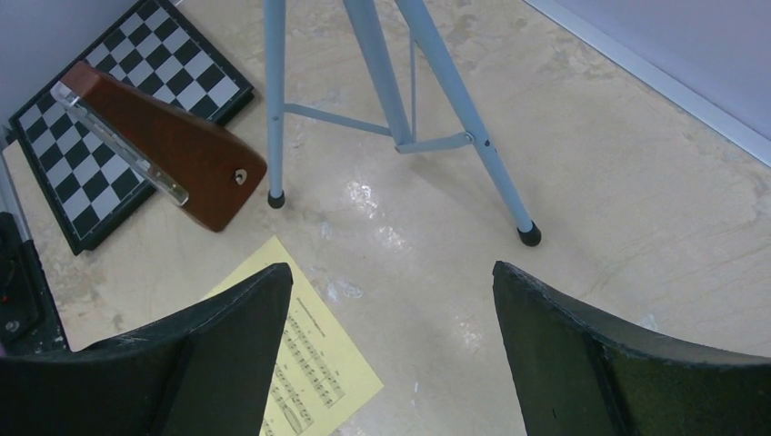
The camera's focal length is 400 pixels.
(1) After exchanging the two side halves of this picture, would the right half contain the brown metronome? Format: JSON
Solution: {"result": "yes"}
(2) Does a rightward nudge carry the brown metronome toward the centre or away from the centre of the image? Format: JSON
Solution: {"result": "toward the centre"}
